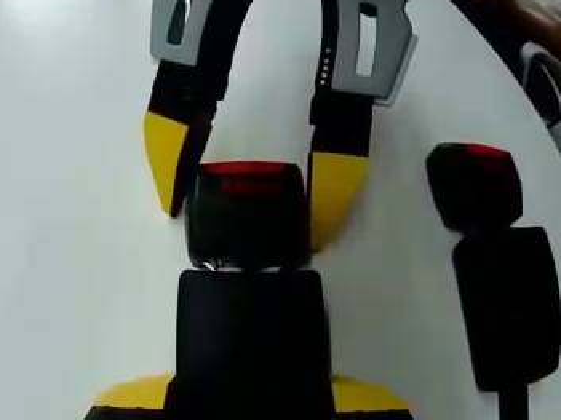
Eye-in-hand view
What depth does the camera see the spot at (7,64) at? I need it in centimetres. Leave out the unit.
23.0
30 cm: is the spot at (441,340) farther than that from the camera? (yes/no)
No
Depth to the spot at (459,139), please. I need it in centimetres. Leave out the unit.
20.5
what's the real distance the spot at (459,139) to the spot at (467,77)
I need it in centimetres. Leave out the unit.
9.2
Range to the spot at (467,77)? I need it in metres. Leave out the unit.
0.249
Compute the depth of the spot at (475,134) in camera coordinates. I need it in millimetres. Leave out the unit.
210
